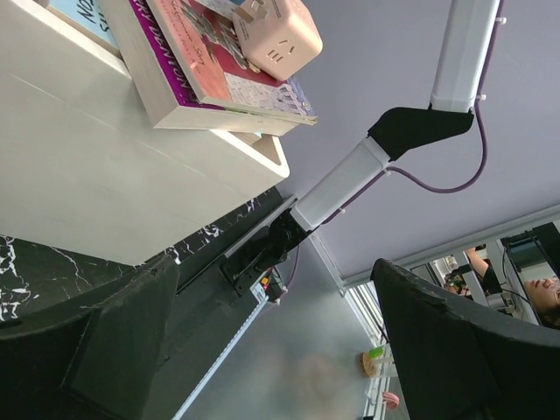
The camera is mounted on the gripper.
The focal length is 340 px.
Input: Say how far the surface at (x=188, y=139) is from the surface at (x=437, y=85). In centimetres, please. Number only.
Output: 33.3
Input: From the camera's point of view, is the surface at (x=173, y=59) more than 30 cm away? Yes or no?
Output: no
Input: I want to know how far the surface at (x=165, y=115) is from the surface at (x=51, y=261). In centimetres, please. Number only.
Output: 29.7
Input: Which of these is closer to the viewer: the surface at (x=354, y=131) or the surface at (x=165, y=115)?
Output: surface at (x=165, y=115)
